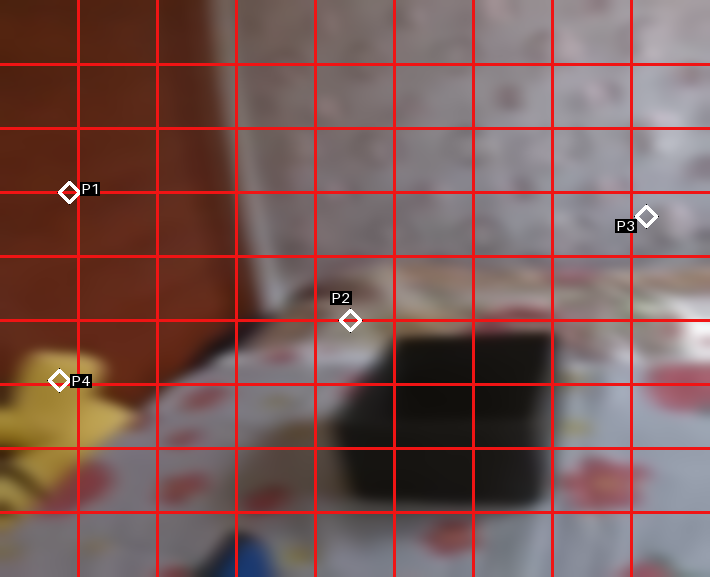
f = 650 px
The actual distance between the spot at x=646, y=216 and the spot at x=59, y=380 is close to 1.904 m.
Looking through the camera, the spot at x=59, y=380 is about 0.779 m away.
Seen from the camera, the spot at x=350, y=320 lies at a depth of 1.400 m.
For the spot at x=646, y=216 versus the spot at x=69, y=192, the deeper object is the spot at x=646, y=216.
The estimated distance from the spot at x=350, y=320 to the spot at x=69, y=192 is 0.652 m.
